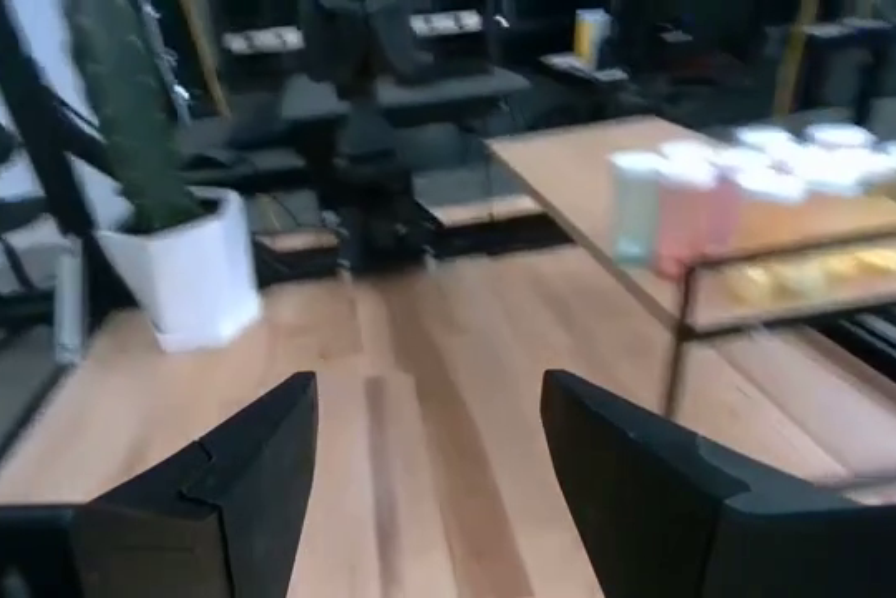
Q: Give the lateral move that would center the gripper on the white cap located at x=777, y=188.
[A] right 16.7 cm
[B] left 16.7 cm
A: A
Q: Please tell me if, in the camera image, the end effector must shift up or down to be aimed at the white cap located at x=777, y=188.
[A] down
[B] up
A: B
Q: How far is the white cap located at x=777, y=188 from where the picture was taken?
[A] 24.4 cm
[B] 12.6 cm
A: A
